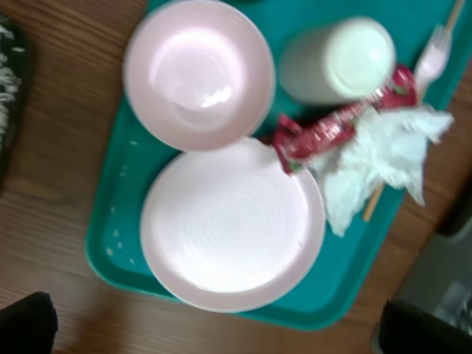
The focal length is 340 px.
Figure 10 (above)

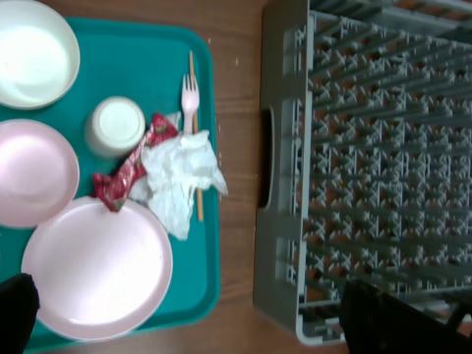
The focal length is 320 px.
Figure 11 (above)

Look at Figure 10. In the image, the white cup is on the right.
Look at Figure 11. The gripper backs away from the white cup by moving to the right.
